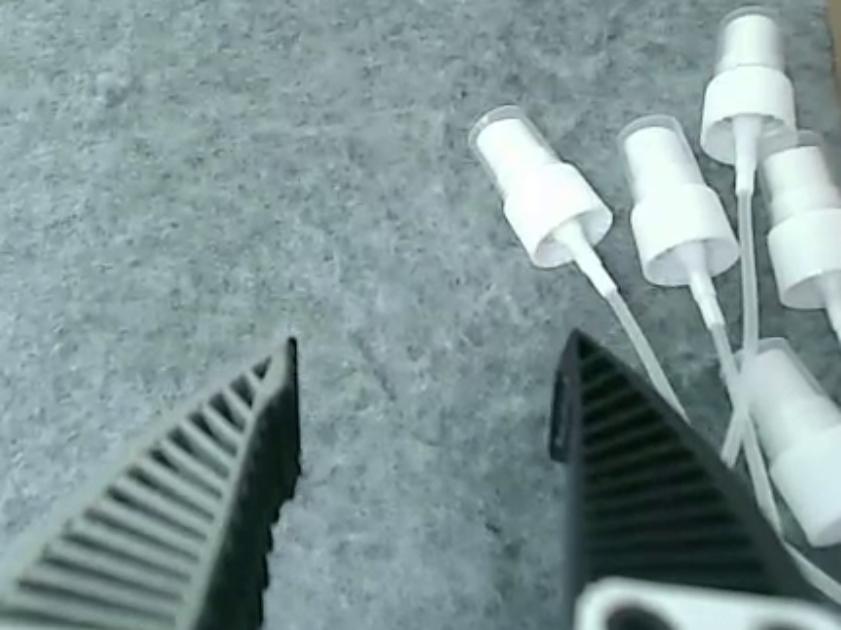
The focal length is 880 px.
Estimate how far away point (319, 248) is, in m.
0.22
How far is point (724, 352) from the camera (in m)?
0.19
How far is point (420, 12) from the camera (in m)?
0.24
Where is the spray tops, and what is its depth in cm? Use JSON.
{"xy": [687, 217], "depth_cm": 19.3}
